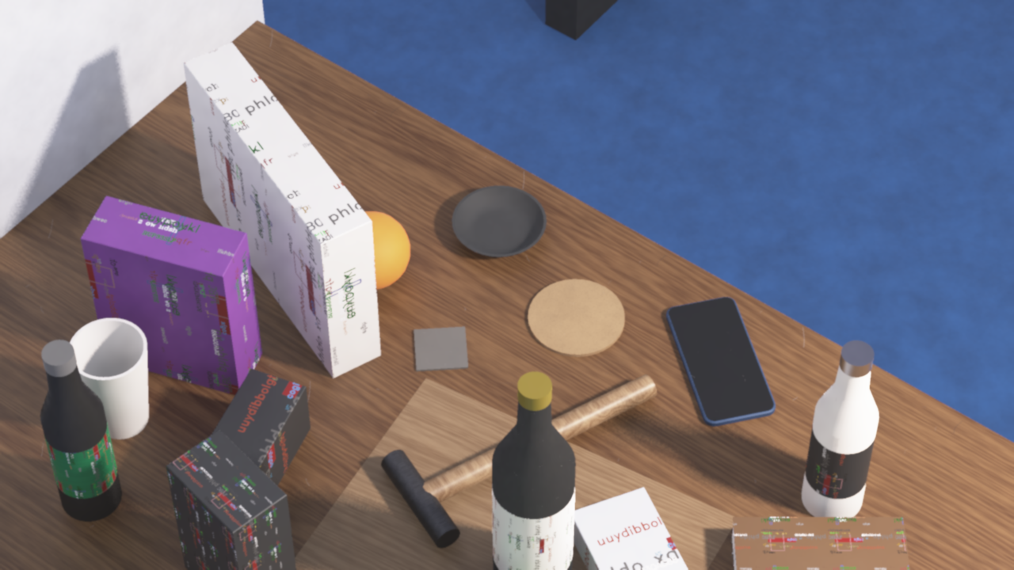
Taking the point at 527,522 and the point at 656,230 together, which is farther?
the point at 656,230

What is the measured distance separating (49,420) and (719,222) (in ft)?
4.967

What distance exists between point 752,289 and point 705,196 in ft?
0.616

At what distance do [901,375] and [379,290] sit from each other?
3.547ft

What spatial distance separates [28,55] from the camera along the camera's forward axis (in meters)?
2.495

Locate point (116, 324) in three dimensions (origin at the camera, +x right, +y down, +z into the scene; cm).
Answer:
(-38.5, 4.0, 239.7)

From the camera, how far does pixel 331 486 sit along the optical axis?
240.4 centimetres

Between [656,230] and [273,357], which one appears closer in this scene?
[273,357]

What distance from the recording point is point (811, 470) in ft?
7.670

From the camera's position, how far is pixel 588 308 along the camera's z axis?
2.543 meters

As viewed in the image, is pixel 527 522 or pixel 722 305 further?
pixel 722 305

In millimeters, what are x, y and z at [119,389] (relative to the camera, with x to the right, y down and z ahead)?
(-378, 101, 2364)

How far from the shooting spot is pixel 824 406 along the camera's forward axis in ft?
7.456

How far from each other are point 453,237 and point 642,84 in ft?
3.934

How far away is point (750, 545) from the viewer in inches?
91.35

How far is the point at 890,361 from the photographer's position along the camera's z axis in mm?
3406

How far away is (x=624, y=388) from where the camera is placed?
2449mm
